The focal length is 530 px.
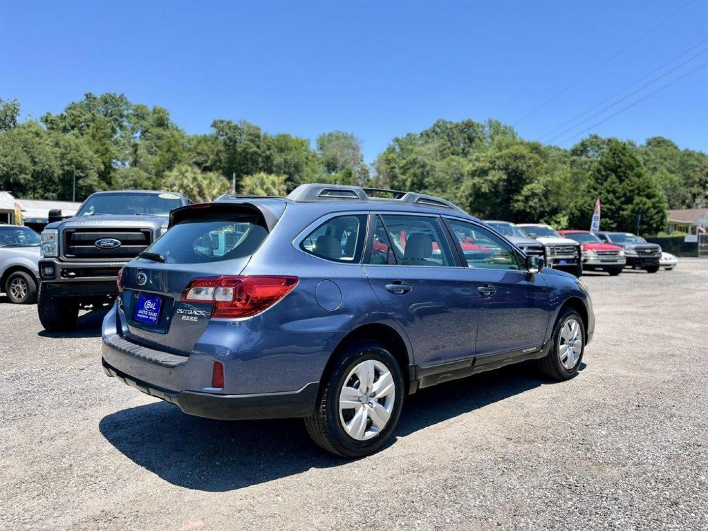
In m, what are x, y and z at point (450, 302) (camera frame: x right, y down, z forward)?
(0.76, 0.29, 4.18)

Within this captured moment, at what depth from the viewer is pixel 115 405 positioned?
4770 mm

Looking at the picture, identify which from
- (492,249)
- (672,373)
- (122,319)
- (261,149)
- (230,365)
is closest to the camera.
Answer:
(230,365)

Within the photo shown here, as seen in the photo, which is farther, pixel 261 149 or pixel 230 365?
pixel 261 149

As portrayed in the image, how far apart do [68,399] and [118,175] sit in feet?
244

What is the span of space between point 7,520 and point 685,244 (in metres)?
47.5

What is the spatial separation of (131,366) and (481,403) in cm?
307

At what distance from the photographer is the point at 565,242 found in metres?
16.0

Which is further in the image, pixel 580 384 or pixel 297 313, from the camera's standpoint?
pixel 580 384

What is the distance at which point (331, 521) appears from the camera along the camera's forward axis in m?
2.84

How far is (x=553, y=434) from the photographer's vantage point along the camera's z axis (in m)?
4.12

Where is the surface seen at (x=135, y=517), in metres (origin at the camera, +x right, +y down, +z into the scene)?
(-1.20, 1.38, 2.89)

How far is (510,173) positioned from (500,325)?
48.3m

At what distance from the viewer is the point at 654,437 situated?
13.3 ft

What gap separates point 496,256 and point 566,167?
201 ft

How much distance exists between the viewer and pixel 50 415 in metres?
4.47

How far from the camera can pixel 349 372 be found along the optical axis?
3490 mm

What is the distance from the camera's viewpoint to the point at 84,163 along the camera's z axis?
60469 millimetres

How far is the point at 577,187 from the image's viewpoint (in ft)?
175

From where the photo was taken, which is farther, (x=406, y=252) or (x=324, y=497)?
(x=406, y=252)

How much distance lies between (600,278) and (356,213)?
17.8m

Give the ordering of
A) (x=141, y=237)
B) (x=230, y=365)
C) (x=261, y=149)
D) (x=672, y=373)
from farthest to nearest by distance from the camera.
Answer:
1. (x=261, y=149)
2. (x=141, y=237)
3. (x=672, y=373)
4. (x=230, y=365)

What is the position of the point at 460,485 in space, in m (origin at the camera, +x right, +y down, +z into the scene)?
(0.66, 1.36, 3.26)
